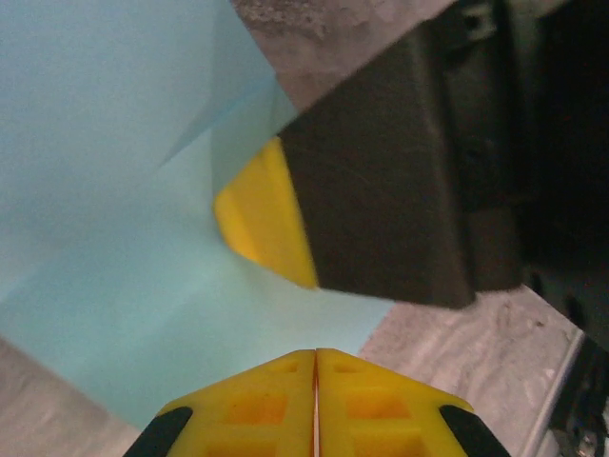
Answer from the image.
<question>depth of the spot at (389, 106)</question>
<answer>Approx. 0.071 m</answer>
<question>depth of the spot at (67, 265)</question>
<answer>Approx. 0.091 m</answer>
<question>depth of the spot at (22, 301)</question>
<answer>Approx. 0.086 m</answer>
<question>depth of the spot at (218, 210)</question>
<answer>Approx. 0.106 m</answer>
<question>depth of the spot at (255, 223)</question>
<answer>Approx. 0.093 m</answer>
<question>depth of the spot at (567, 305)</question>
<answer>Approx. 0.074 m</answer>
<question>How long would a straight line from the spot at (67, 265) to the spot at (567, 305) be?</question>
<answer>Approx. 0.113 m</answer>
